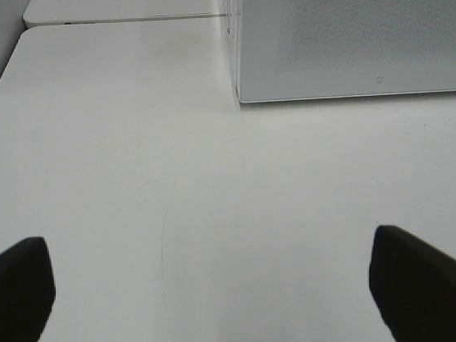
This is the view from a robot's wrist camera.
alignment move for the microwave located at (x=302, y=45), in centimeters? 11.1 centimetres to the right and 4.1 centimetres up, roughly.
How far is the microwave in front of your fingers, counting only the direction they point, in centimeters? Approximately 39.4 centimetres.
